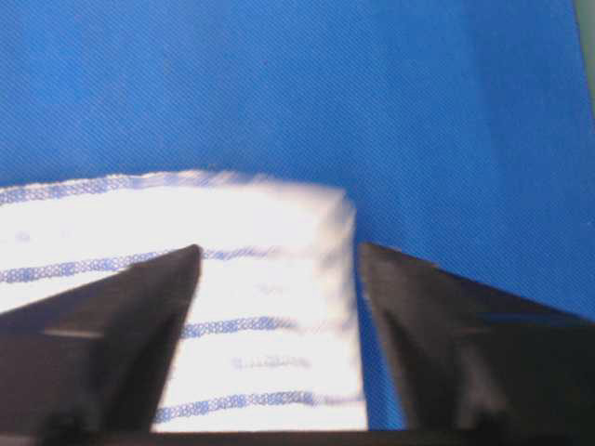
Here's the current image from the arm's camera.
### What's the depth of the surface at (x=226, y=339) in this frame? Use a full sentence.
The range from the camera to the surface at (x=226, y=339) is 224 mm.

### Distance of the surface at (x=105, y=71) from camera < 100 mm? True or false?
False.

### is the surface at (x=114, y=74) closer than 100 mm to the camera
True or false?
False.

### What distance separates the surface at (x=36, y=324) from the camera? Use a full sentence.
In camera coordinates, the surface at (x=36, y=324) has a depth of 90 mm.

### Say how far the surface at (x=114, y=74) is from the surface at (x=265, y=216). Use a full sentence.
The surface at (x=265, y=216) lies at a distance from the surface at (x=114, y=74) of about 77 mm.

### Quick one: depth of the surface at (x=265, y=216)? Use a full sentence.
From the lens, the surface at (x=265, y=216) is about 232 mm away.

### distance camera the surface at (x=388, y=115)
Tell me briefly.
The camera depth at the surface at (x=388, y=115) is 250 mm.

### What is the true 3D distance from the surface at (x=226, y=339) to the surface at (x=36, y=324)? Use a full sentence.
Between the surface at (x=226, y=339) and the surface at (x=36, y=324), the distance is 137 mm.

